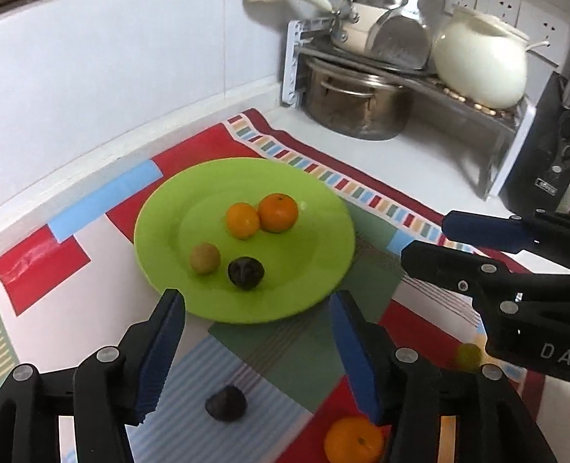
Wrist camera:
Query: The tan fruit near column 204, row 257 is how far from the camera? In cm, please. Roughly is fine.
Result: 26 cm
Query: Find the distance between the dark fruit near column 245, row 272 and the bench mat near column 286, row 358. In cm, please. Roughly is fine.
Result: 8 cm
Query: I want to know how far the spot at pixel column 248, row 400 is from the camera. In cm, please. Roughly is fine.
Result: 21 cm
